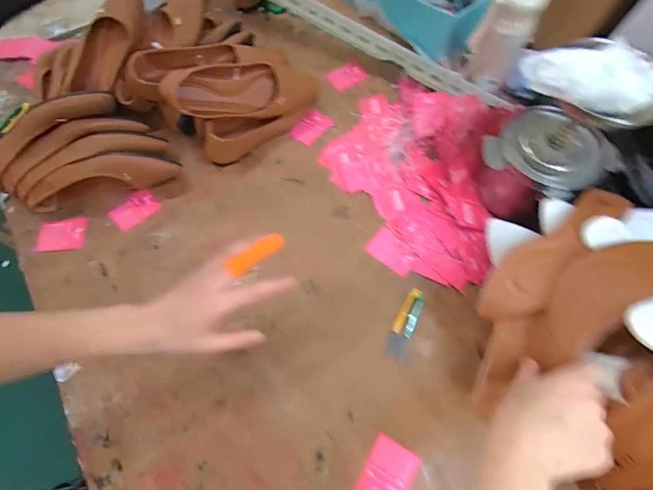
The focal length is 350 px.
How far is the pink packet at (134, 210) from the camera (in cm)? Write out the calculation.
Endpoints: (115, 224), (154, 195)
Actual size ≈ 8.2 cm
Size in the image = √((154 − 115)² + (224 − 195)²) = 49 px
Depth = focal length × actual size / size in the image = 350 × 8.2 / 49 = 58.6 cm
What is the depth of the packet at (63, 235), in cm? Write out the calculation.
Endpoints: (36, 238), (84, 232)
Actual size ≈ 7.8 cm
Size in the image = √((84 − 36)² + (238 − 232)²) = 48 px
Depth = focal length × actual size / size in the image = 350 × 7.8 / 48 = 56.9 cm
